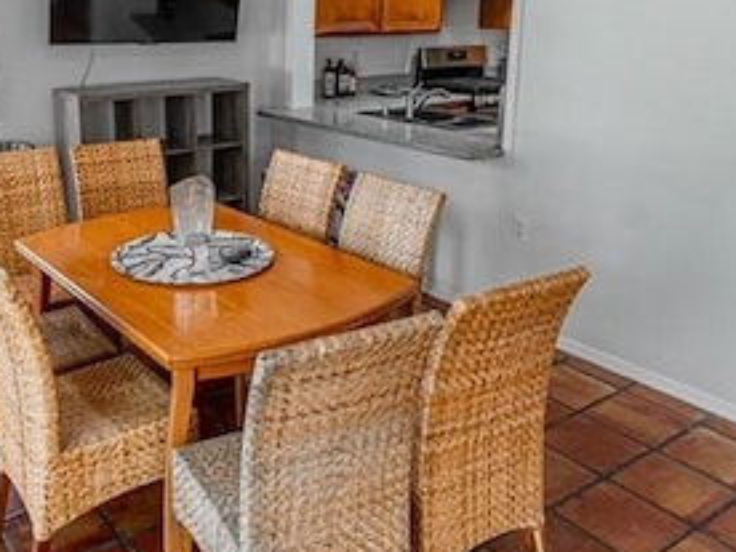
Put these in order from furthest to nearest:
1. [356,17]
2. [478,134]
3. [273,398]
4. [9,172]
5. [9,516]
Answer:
[356,17] → [478,134] → [9,172] → [9,516] → [273,398]

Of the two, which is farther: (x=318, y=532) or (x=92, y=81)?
(x=92, y=81)

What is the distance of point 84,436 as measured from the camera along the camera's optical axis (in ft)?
6.28

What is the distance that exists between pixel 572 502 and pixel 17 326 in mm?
1826

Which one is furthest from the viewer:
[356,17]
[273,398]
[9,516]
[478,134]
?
[356,17]

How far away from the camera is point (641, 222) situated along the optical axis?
3.30m

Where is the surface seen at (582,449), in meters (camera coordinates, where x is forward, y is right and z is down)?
(2.94, 0.73, 0.60)

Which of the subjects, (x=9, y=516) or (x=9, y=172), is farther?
(x=9, y=172)

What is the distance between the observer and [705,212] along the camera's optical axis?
122 inches

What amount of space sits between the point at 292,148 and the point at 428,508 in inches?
133

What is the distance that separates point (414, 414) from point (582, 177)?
6.72ft

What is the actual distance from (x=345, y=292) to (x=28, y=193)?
156 centimetres

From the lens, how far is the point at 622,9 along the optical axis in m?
3.12

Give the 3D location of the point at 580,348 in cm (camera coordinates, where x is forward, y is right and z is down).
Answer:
(364, 90, 30)

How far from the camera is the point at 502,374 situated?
70.7 inches

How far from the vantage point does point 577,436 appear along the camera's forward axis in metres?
3.02

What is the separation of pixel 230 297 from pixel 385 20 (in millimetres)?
3566

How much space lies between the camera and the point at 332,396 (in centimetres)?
147

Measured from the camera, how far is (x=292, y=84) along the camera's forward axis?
471 cm

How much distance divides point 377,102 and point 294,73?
2.52ft

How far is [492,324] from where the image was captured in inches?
64.7

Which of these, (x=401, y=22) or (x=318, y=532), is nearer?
(x=318, y=532)

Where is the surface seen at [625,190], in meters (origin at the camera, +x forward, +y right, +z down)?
(3.31, 1.02, -0.37)
